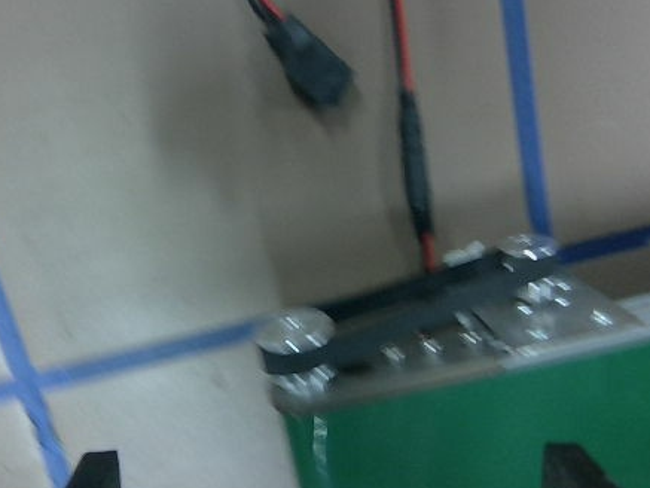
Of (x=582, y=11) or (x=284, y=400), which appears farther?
(x=582, y=11)

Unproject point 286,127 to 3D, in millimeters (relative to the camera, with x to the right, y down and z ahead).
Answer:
(-16, -48, 284)

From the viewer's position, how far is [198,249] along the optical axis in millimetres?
293

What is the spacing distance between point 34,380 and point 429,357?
17.2 cm

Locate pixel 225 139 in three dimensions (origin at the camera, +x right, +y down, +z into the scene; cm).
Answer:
(-4.1, -4.3, 28.1)

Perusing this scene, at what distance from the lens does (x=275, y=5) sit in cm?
27.0

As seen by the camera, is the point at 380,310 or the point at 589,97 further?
the point at 589,97

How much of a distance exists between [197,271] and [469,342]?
0.117 meters

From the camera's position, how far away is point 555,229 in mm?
318

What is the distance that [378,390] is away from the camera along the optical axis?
0.797 ft

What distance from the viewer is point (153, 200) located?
0.284m

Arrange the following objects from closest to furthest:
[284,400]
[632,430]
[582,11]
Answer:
1. [284,400]
2. [632,430]
3. [582,11]

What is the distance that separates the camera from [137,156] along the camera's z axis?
0.910 ft

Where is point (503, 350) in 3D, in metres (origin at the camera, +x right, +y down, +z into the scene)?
(0.064, 0.038, 0.255)

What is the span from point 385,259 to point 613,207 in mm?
106

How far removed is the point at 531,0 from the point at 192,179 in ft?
0.518

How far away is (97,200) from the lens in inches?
11.02

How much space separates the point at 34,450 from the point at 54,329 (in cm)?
6.0

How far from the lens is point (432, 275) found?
273 mm

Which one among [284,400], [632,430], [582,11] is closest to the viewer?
[284,400]

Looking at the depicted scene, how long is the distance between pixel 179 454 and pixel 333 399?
0.114 metres

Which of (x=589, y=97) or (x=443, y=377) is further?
(x=589, y=97)

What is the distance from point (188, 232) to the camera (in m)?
0.290
